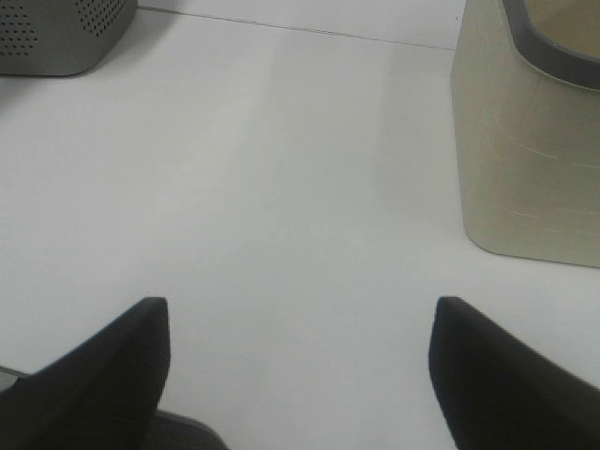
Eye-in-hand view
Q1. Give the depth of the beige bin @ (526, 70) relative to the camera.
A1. 0.243 meters

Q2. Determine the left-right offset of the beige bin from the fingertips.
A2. right 0.119 meters

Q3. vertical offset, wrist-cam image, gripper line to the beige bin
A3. up 0.052 meters

